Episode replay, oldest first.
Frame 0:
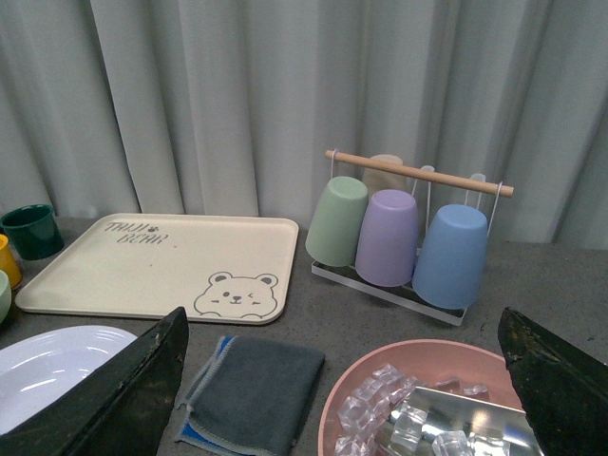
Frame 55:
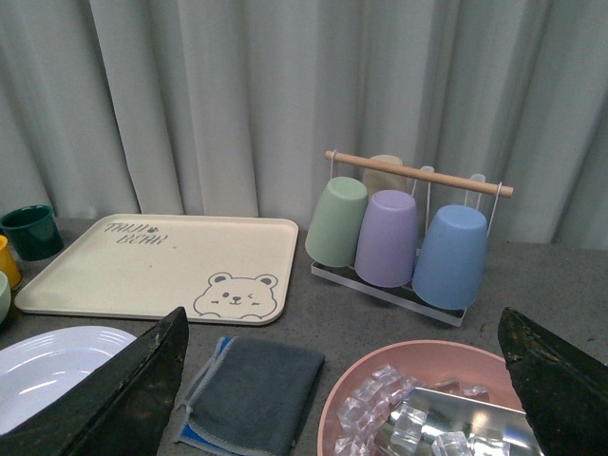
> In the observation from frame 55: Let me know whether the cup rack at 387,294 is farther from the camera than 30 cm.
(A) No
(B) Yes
B
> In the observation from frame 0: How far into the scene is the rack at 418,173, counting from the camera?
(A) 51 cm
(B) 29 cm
A
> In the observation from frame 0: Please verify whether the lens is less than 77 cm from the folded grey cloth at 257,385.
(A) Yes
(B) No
A
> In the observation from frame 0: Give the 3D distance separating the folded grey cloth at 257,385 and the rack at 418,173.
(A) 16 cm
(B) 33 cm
B
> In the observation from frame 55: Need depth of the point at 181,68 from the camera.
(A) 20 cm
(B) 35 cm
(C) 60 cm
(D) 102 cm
C
